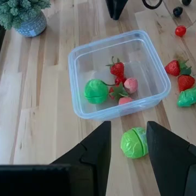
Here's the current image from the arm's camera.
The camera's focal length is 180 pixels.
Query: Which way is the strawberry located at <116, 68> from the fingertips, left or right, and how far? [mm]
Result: 11 millimeters to the left
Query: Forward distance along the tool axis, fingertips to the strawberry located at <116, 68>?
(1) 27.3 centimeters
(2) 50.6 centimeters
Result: (1)
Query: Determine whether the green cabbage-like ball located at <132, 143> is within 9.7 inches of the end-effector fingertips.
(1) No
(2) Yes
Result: (2)
